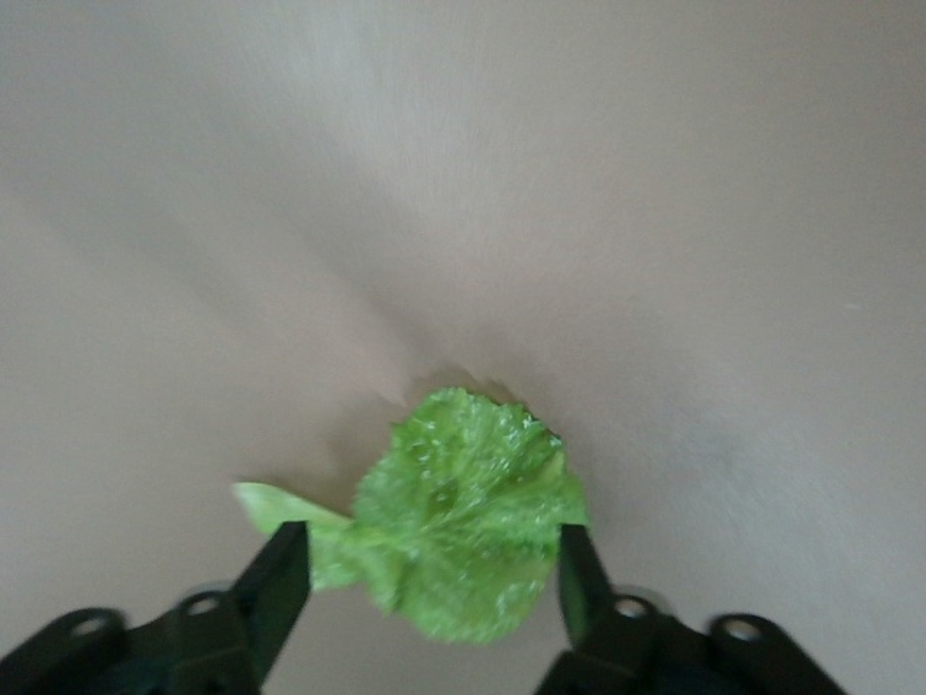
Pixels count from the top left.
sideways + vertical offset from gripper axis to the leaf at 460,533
right 0.7 centimeters, down 3.4 centimeters

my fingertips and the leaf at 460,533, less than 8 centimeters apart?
no

